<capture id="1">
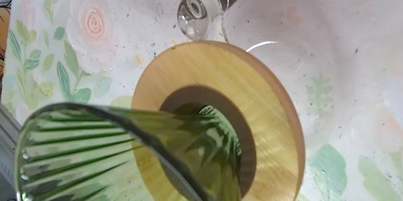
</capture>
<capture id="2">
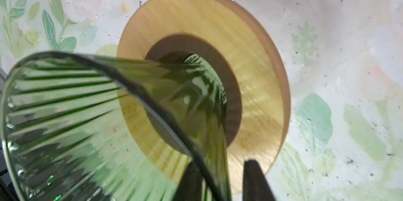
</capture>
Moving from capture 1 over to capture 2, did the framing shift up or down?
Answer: Down
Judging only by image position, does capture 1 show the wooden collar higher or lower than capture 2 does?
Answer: Lower
